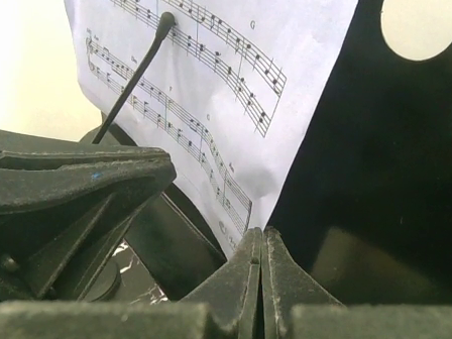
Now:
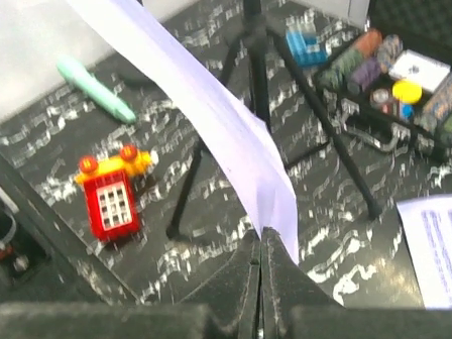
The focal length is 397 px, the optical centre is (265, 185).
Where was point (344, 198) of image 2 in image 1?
out of view
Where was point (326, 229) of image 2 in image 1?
out of view
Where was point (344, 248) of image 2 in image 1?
out of view
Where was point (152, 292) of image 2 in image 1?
out of view
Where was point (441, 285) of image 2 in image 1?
out of view
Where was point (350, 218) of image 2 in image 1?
out of view
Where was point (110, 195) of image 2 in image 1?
out of view
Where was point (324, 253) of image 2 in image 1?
out of view
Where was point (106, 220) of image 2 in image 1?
out of view
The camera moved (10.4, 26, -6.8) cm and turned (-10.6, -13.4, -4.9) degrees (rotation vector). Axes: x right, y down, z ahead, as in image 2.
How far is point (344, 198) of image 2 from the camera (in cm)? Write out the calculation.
In image 1: out of view, so can't triangulate
Depth by eye: about 61.2 cm
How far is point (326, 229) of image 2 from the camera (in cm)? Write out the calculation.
In image 1: out of view, so can't triangulate
Depth by eye: about 58.3 cm
